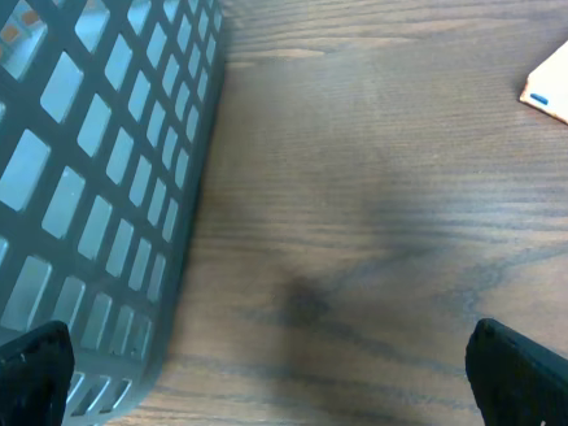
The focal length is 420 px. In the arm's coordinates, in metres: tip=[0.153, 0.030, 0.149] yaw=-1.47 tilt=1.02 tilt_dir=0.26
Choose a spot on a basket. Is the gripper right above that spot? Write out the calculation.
Basket: pixel (36, 70)
Where the gripper would land: (336, 402)
Error right in the picture ~ -0.073 m
Error up in the picture ~ 0.083 m
Picture right, in the arm's axes = (cos(yaw), sin(yaw)) = (cos(-1.47), sin(-1.47)) = (0.101, -0.995)
Picture up, in the arm's axes = (-sin(yaw), cos(yaw)) = (0.995, 0.101)
Move = error right * picture right + error up * picture up = -0.073 * (0.101, -0.995) + 0.083 * (0.995, 0.101) = (0.075, 0.081) m
Target = tip + move = (0.153, 0.030) + (0.075, 0.081) = (0.228, 0.111) m
Length of the move = sqrt(0.075**2 + 0.081**2) = 0.110 m
Lined up (within 0.02 m)? 0.110 >= 0.02, so no
